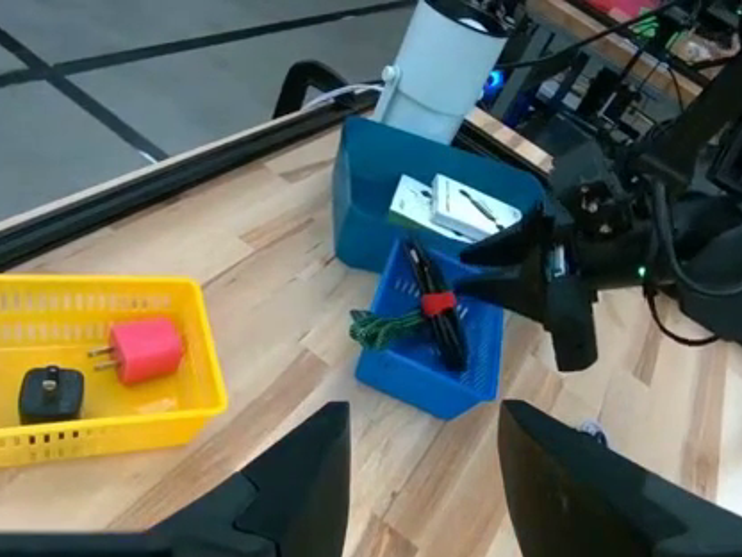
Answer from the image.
If you could just squeeze the small red block near (x=147, y=345) through an opening, would the yellow slotted plastic basket near (x=15, y=322) make it through that same opening?
No.
Pulling the small red block near (x=147, y=345) toward the side edge of the photo it's farthest from: left or right?
Right.
Suppose the yellow slotted plastic basket near (x=15, y=322) and the small red block near (x=147, y=345) traded containers that were each made to measure. Which would end up not fitting, the small red block near (x=147, y=345) or the yellow slotted plastic basket near (x=15, y=322)?
The yellow slotted plastic basket.
Reading the photo right to left like a line of Arabic text, do you come to the yellow slotted plastic basket near (x=15, y=322) after or before the photo's centre?
After.
Suppose someone pokes the small red block near (x=147, y=345) so it slides right in the picture; does it go away from the centre or toward the centre of the frame?
Toward the centre.
